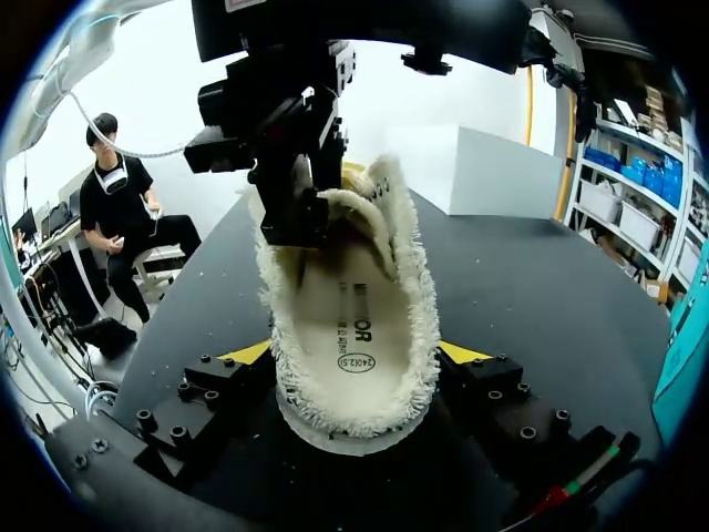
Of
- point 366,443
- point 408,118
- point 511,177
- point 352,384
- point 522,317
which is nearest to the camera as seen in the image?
point 366,443

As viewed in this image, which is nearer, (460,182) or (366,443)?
(366,443)

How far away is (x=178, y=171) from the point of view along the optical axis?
3.970ft

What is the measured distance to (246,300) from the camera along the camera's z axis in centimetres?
16.9

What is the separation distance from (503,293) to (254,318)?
0.679ft

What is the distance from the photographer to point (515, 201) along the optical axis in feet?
1.128

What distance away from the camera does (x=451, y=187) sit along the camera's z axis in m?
0.321

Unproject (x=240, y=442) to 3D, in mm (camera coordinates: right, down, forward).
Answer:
(-56, 87, 78)

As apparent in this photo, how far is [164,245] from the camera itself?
1.006 m

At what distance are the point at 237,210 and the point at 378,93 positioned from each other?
1.347m

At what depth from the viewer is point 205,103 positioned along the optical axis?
4.5cm

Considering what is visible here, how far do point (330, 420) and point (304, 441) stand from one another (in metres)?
0.042

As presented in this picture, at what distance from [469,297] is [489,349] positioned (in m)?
0.055

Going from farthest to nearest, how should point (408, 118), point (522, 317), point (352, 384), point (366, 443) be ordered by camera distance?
1. point (408, 118)
2. point (522, 317)
3. point (352, 384)
4. point (366, 443)

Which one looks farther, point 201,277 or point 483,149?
point 483,149

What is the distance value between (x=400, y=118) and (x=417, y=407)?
162.0 centimetres

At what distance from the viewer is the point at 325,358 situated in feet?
0.338

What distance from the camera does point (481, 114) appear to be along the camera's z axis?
1.295 meters

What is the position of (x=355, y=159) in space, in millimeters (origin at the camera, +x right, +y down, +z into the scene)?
(-7, -686, 1437)

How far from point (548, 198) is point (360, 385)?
51.5cm

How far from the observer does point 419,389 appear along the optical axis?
0.071 meters

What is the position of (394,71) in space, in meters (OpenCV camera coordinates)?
(0.252, -1.244, 1.127)

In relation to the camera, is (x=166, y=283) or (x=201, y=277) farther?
(x=166, y=283)
